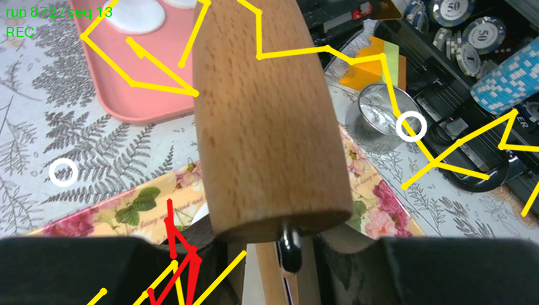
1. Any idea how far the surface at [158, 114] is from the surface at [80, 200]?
about 0.092 meters
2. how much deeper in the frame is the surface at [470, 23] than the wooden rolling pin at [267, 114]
about 0.237 meters
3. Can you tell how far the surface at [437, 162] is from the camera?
about 0.293 meters
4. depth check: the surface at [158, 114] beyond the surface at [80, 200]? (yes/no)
yes
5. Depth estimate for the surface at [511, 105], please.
about 0.261 meters
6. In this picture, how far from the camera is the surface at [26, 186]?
about 0.205 meters
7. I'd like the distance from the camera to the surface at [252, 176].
about 0.067 meters
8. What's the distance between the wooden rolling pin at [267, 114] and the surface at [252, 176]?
about 0.016 meters
